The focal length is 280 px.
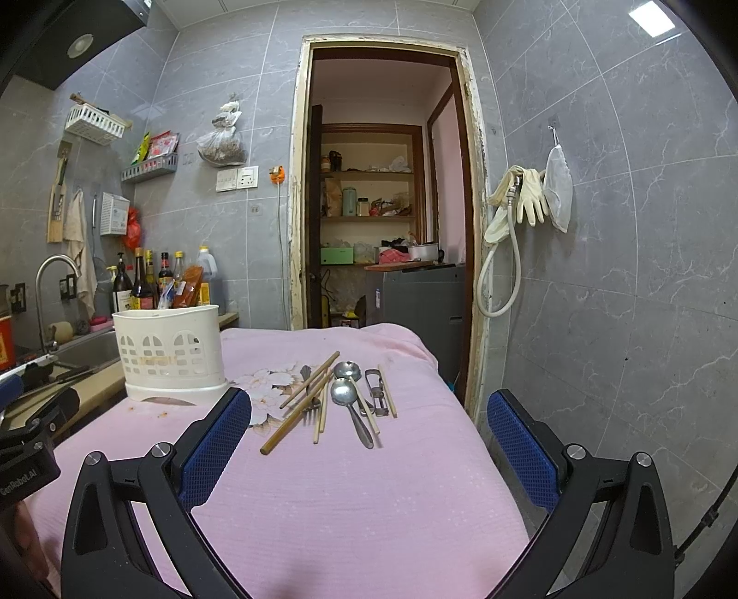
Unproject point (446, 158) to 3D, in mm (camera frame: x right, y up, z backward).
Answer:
(552, 1026, -1706)

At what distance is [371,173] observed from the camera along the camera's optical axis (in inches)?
84.74

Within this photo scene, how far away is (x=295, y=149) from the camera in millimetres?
912

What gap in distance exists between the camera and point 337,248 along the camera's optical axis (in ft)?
7.022

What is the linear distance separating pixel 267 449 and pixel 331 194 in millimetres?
2198

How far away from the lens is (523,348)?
3.080 feet

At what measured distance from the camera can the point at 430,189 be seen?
2064mm

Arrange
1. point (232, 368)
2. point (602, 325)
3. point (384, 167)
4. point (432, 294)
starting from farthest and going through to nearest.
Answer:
point (384, 167)
point (432, 294)
point (602, 325)
point (232, 368)

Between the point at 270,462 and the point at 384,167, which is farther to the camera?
the point at 384,167

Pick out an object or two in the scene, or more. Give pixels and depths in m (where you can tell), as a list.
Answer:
- tiled wall [622,276]
- metal opener [376,392]: 0.367 m

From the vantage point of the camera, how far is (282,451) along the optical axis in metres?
0.247

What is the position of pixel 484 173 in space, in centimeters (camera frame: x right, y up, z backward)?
(46.7, 53.0, -96.5)

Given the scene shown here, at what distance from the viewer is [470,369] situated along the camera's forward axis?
1129mm

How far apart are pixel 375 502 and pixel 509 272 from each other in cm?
104.0

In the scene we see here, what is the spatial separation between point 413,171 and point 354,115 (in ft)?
2.304

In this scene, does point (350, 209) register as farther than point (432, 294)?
Yes

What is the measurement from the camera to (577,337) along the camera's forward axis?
25.30 inches

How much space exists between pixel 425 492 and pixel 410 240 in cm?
219.0
